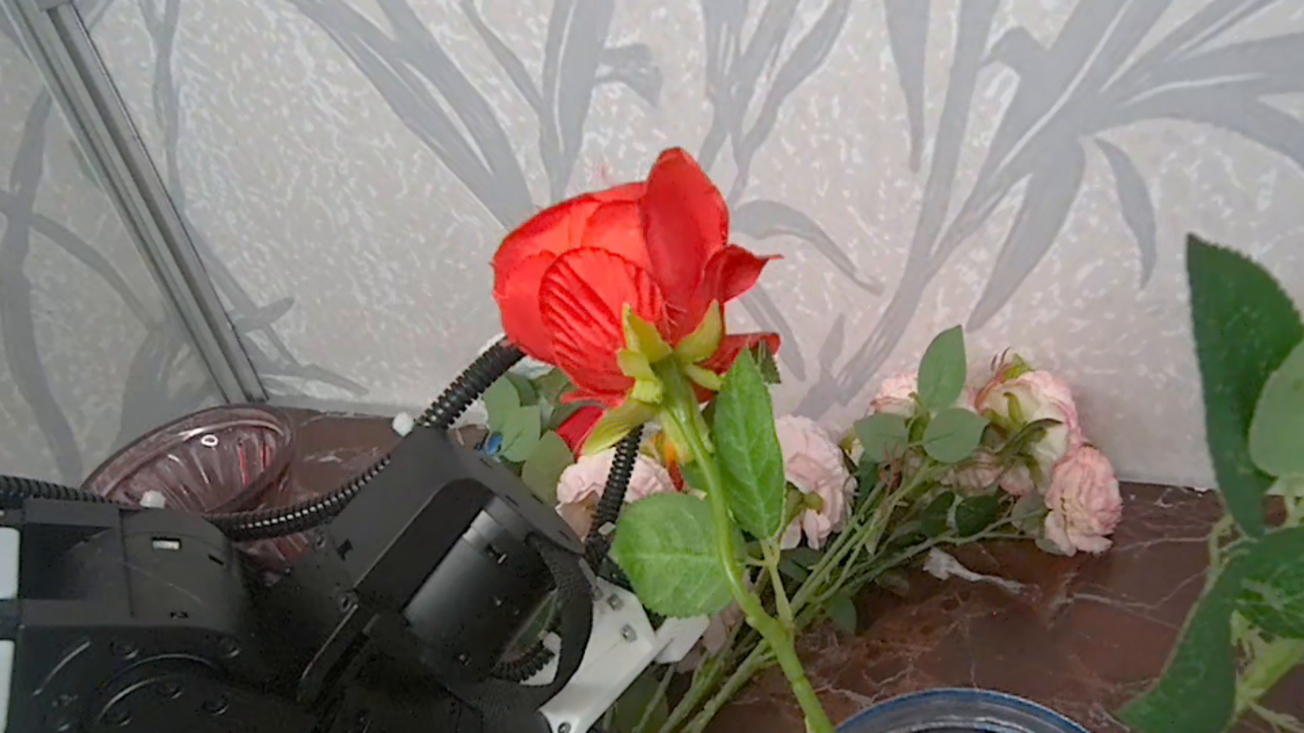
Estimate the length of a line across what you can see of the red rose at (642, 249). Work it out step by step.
Real size ≈ 6.9 cm
Edges: (526, 350), (714, 188)
Size in pixels = √((714 - 526)² + (350 - 188)²) = 248 px
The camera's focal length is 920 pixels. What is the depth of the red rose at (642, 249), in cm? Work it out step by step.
Depth = focal length × real size / size in pixels = 920 × 6.9 / 248 = 25.6 cm
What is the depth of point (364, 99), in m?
0.716
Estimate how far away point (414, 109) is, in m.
0.706
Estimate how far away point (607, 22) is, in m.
0.617
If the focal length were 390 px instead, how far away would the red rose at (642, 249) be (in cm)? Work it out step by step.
Depth = focal length × real size / size in pixels = 390 × 6.9 / 248 = 10.9 cm
